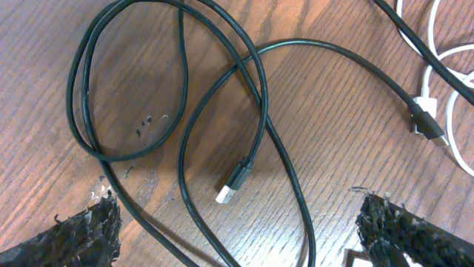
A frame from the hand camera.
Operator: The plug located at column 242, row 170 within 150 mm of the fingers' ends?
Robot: yes
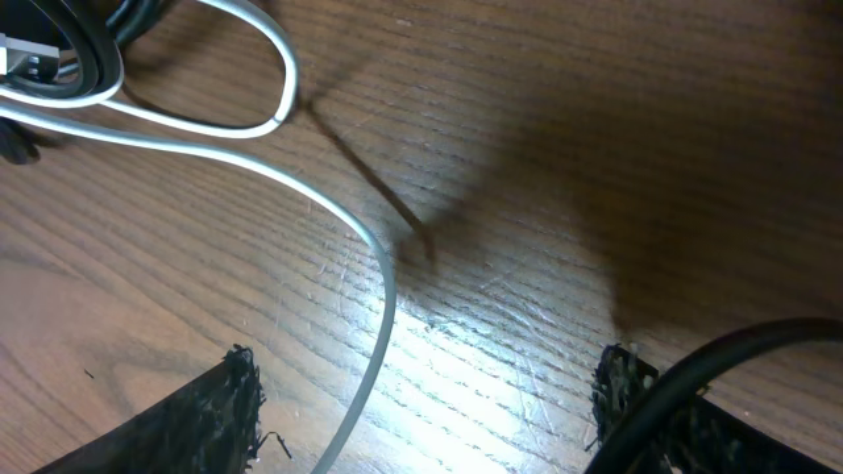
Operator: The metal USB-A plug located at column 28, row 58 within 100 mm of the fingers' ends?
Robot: no
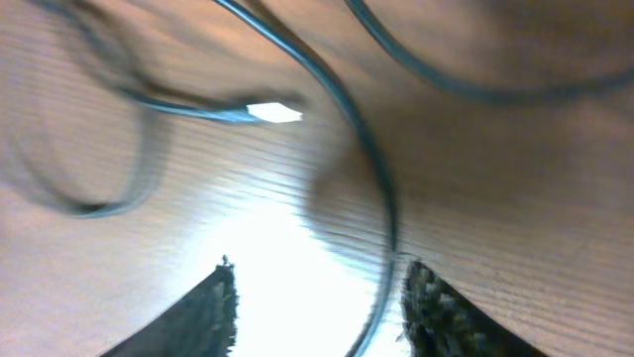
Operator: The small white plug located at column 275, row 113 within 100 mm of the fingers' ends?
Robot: yes
